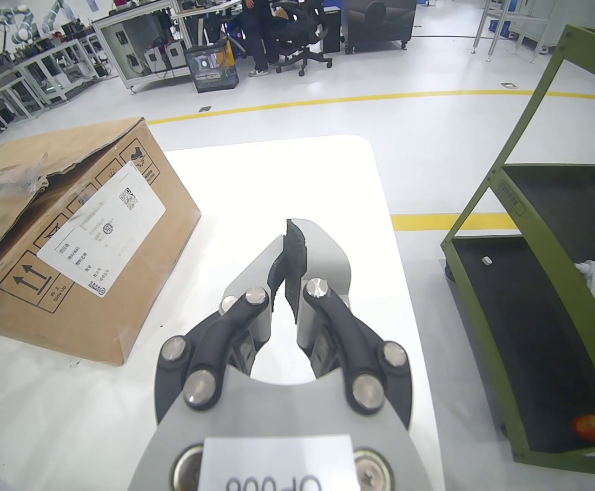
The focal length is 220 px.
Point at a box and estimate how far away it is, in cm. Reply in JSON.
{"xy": [98, 217], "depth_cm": 20.6}
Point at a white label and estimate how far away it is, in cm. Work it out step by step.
Position in the image: (94, 246)
Opposite edges: (68, 276), (150, 188)
Apparent size = √((150 − 68)² + (276 − 188)²) = 120 px
Physical size ≈ 12.2 cm
Distance = focal length × physical size / apparent size = 220 × 12.2 / 120 = 22.4 cm
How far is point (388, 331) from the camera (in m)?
0.226
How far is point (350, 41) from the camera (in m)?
2.617
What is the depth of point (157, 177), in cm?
27.2
